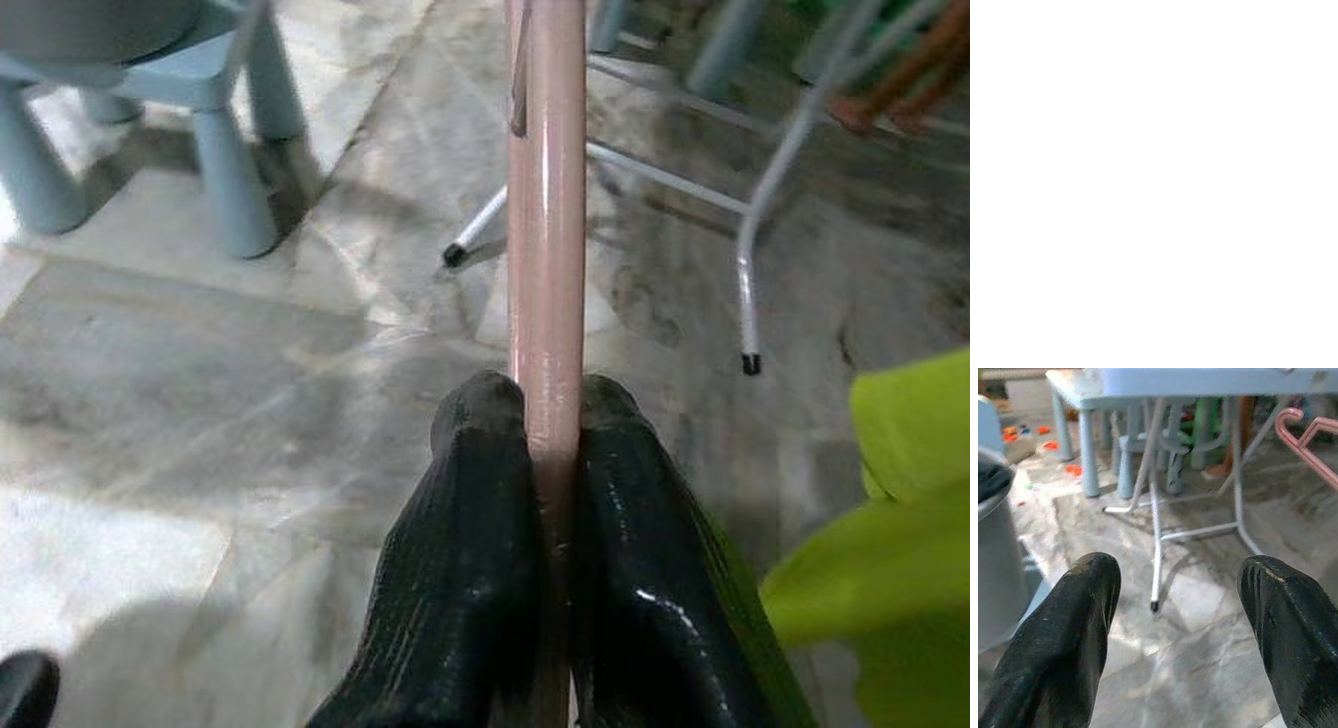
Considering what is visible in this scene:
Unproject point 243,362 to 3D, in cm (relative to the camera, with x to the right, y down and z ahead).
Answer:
(-32.4, 1.0, 83.1)

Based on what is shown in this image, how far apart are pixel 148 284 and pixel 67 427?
22.1cm

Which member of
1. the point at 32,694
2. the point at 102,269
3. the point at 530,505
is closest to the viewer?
the point at 530,505

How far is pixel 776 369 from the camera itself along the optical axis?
98.3 centimetres

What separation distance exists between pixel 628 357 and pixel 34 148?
0.843 meters

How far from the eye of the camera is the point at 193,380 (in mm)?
812

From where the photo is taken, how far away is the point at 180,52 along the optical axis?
2.250 ft

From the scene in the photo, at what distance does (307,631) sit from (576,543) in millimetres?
726

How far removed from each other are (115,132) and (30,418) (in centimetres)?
48.8

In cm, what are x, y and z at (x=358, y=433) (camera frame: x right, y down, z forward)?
(-16.4, 10.3, 80.8)

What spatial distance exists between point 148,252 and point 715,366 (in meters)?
0.865

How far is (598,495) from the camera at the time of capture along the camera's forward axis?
6.4cm

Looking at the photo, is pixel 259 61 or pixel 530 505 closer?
pixel 530 505

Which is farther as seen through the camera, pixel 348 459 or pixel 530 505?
pixel 348 459

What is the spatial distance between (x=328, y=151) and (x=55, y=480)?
0.632 meters

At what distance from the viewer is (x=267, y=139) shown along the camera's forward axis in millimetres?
1025

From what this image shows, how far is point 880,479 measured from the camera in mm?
430

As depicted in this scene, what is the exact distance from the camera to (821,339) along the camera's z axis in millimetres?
1033

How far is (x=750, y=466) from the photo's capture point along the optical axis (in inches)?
34.99

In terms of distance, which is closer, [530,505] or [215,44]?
[530,505]

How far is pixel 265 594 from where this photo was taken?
70.6 cm

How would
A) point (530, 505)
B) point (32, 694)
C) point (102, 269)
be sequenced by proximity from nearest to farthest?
point (530, 505)
point (32, 694)
point (102, 269)

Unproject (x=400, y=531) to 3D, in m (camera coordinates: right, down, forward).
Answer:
(-0.009, 0.018, 0.064)
